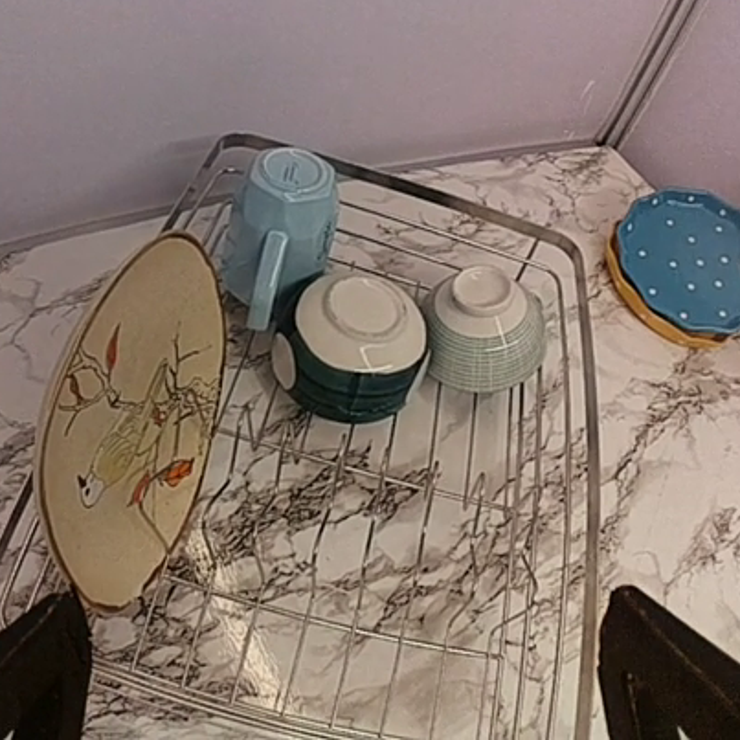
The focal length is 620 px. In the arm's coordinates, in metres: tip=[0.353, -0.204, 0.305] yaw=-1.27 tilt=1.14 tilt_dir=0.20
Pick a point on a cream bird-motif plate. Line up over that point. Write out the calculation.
Cream bird-motif plate: at (131, 401)
Going straight down, the gripper lands at: (237, 713)
Gap right in the picture ~ -0.073 m
Gap up in the picture ~ 0.144 m
Picture right, in the arm's axes = (cos(yaw), sin(yaw)) = (cos(-1.27), sin(-1.27)) = (0.296, -0.955)
Picture up, in the arm's axes = (-sin(yaw), cos(yaw)) = (0.955, 0.296)
Move = gap right * picture right + gap up * picture up = -0.073 * (0.296, -0.955) + 0.144 * (0.955, 0.296) = (0.116, 0.112) m
New position = tip + move = (0.353, -0.204) + (0.116, 0.112) = (0.469, -0.092) m
Distance to move = sqrt(0.116**2 + 0.112**2) = 0.161 m
Lined up before moving (within 0.02 m)? 0.161 >= 0.02, so no
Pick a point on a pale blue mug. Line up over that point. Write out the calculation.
Pale blue mug: at (281, 226)
Going straight down, the gripper lands at: (237, 713)
Gap right in the picture ~ 0.000 m
Gap up in the picture ~ 0.292 m
Picture right, in the arm's axes = (cos(yaw), sin(yaw)) = (cos(-1.27), sin(-1.27)) = (0.296, -0.955)
Picture up, in the arm's axes = (-sin(yaw), cos(yaw)) = (0.955, 0.296)
Move = gap right * picture right + gap up * picture up = 0.000 * (0.296, -0.955) + 0.292 * (0.955, 0.296) = (0.279, 0.086) m
New position = tip + move = (0.353, -0.204) + (0.279, 0.086) = (0.632, -0.118) m
Distance to move = sqrt(0.279**2 + 0.086**2) = 0.292 m
Lined up before moving (within 0.02 m)? 0.292 >= 0.02, so no
